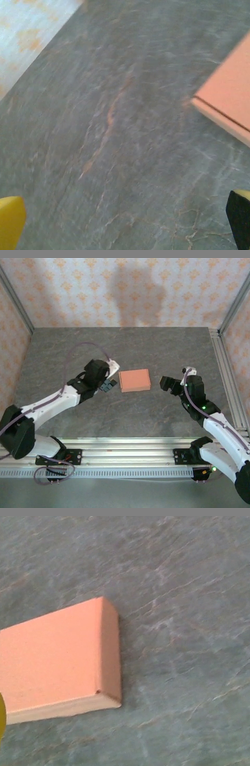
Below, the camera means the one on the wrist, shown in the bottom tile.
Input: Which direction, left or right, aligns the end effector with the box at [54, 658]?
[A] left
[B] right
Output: A
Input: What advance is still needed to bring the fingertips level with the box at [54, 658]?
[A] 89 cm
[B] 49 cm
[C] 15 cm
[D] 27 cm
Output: C
